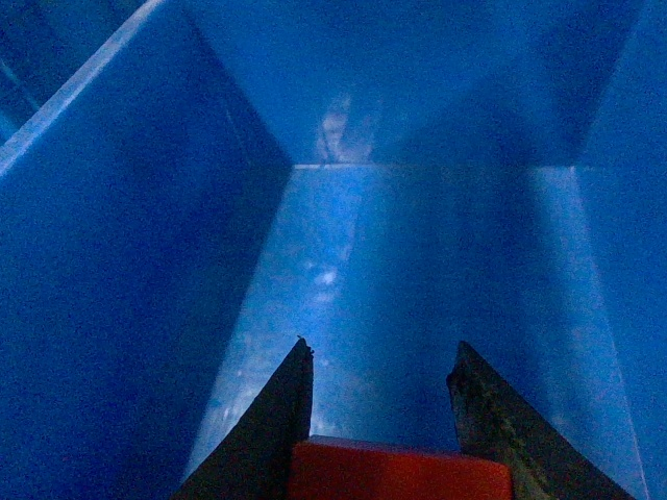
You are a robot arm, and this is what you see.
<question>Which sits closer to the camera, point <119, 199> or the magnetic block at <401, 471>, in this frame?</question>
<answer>magnetic block at <401, 471></answer>
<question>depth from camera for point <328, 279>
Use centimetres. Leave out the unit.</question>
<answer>33.8</answer>
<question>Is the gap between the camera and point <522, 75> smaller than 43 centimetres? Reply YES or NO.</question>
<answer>YES</answer>
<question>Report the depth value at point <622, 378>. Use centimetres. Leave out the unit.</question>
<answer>25.8</answer>
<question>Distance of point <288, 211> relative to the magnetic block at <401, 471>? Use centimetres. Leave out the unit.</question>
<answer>33.7</answer>
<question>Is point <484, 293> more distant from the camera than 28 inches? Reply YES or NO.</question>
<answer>NO</answer>
